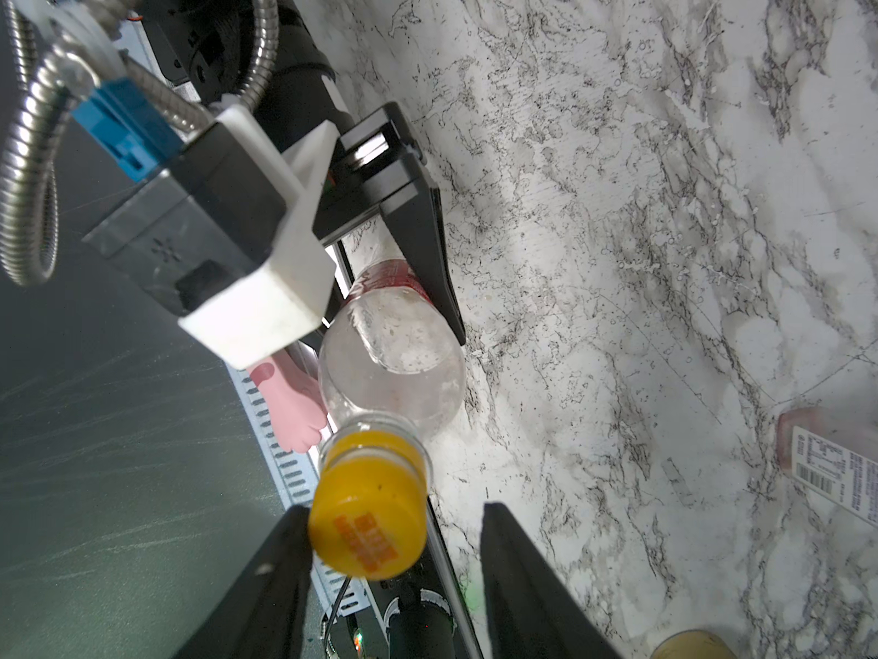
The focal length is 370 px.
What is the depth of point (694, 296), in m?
0.33
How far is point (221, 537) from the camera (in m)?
0.36
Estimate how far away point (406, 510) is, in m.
0.08
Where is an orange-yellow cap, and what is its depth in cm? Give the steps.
Location: (370, 497)
Edges: (312, 503), (425, 505)
Span in the image = sqrt((425 - 312)^2 + (505 - 503)^2) = 113 px
True span: about 2.5 cm
Depth = focal length * true span / span in the image = 370 * 2.5 / 113 = 8.2 cm
